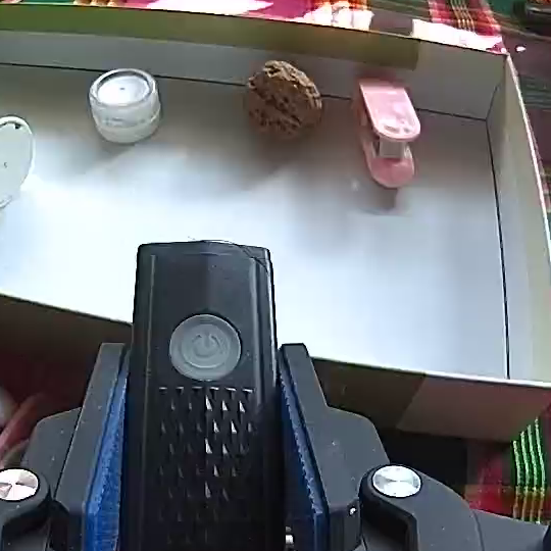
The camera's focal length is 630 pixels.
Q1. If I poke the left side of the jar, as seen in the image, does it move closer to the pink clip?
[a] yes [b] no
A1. a

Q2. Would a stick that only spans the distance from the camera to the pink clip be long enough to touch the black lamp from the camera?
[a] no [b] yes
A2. b

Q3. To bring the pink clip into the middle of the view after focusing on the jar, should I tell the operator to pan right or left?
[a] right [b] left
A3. a

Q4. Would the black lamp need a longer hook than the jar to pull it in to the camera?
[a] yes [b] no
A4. b

